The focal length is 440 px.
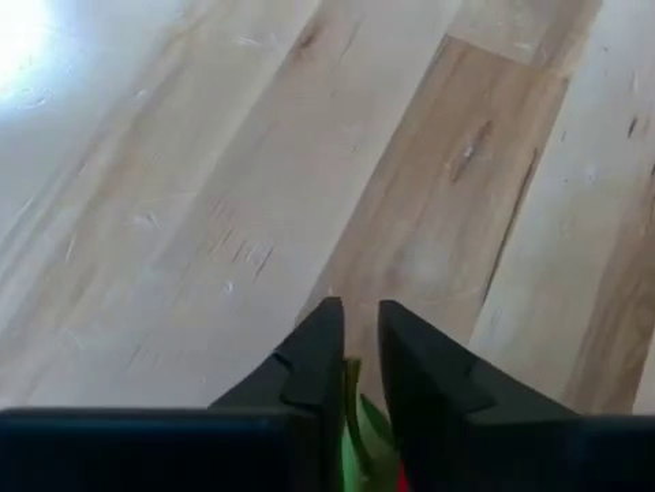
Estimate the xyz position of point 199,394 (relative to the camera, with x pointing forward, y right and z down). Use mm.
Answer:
(114, -33, 39)

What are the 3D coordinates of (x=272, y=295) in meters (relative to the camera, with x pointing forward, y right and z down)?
(0.122, -0.015, 0.014)

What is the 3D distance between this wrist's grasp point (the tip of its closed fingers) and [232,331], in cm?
3.5

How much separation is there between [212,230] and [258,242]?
1.4 cm

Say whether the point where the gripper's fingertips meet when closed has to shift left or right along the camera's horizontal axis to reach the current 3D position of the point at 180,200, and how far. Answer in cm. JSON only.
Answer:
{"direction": "left", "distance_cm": 5.2}

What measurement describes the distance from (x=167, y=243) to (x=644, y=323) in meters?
0.135

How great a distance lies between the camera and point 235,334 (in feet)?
0.390

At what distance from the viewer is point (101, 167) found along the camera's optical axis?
0.134m

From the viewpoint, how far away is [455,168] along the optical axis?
0.135m

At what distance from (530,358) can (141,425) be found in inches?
4.31

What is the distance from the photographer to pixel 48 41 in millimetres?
148

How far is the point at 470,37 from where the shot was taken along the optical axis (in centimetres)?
15.0

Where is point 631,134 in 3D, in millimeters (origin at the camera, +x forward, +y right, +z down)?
(139, 95, -35)

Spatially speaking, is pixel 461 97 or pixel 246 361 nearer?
pixel 246 361

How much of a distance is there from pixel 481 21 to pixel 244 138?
0.091m

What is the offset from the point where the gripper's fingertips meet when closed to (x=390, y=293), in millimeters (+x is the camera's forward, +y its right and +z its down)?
(13, 9, -7)

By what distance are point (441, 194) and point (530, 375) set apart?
0.055 m

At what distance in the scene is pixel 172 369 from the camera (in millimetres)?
116

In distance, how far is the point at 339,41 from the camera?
5.86 inches

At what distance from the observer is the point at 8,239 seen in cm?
12.6

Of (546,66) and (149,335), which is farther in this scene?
(546,66)

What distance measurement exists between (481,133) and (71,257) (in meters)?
0.128

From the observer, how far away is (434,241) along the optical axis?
128mm

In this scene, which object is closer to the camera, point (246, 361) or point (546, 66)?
point (246, 361)

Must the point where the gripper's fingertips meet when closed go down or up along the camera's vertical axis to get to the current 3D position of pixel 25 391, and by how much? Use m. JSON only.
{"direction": "down", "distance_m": 0.019}
